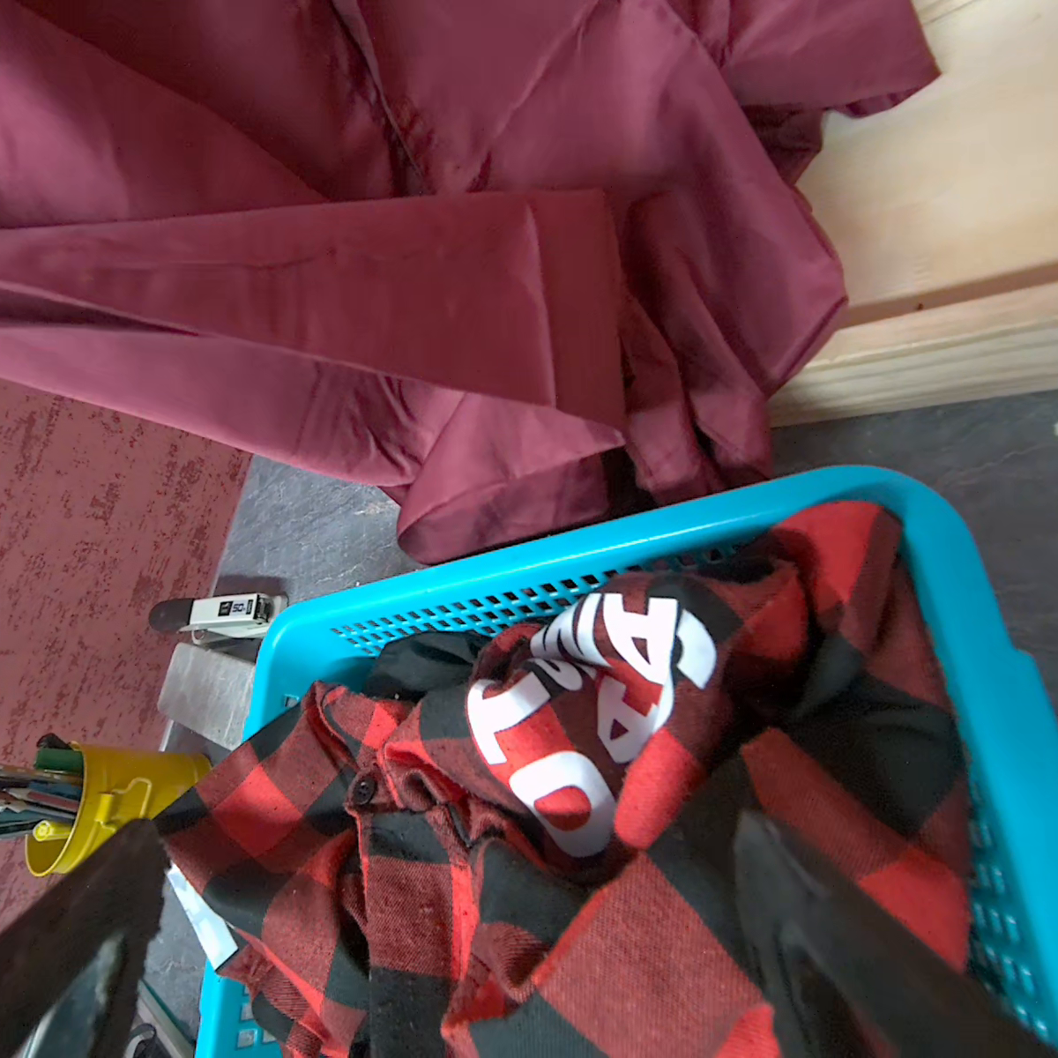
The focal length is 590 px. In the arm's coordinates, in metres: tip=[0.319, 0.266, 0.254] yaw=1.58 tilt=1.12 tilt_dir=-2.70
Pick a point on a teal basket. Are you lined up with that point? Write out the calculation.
Teal basket: at (1054, 957)
Spot straight below the gripper: (661, 858)
Error right in the picture ≈ 0.069 m
Error up in the picture ≈ -0.019 m
Picture right, in the arm's axes = (cos(yaw), sin(yaw)) = (cos(1.58), sin(1.58)) = (-0.009, 1.000)
Picture up, in the arm's axes = (-sin(yaw), cos(yaw)) = (-1.000, -0.009)
Move = error right * picture right + error up * picture up = 0.069 * (-0.009, 1.000) + (-0.019) * (-1.000, -0.009) = (0.018, 0.069) m
New position = tip + move = (0.319, 0.266) + (0.018, 0.069) = (0.337, 0.335) m
Distance to move = sqrt(0.018^2 + 0.069^2) = 0.071 m
Lined up (within 0.02 m)? 0.071 >= 0.02, so no
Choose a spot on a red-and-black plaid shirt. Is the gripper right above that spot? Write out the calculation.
Red-and-black plaid shirt: at (748, 707)
Spot straight below the gripper: (661, 858)
Error right in the picture ≈ 0.018 m
Error up in the picture ≈ 0.039 m
Picture right, in the arm's axes = (cos(yaw), sin(yaw)) = (cos(1.58), sin(1.58)) = (-0.009, 1.000)
Picture up, in the arm's axes = (-sin(yaw), cos(yaw)) = (-1.000, -0.009)
Move = error right * picture right + error up * picture up = 0.018 * (-0.009, 1.000) + 0.039 * (-1.000, -0.009) = (-0.039, 0.018) m
New position = tip + move = (0.319, 0.266) + (-0.039, 0.018) = (0.280, 0.284) m
Distance to move = sqrt((-0.039)^2 + 0.018^2) = 0.043 m
Lined up (within 0.02 m)? 0.043 >= 0.02, so no
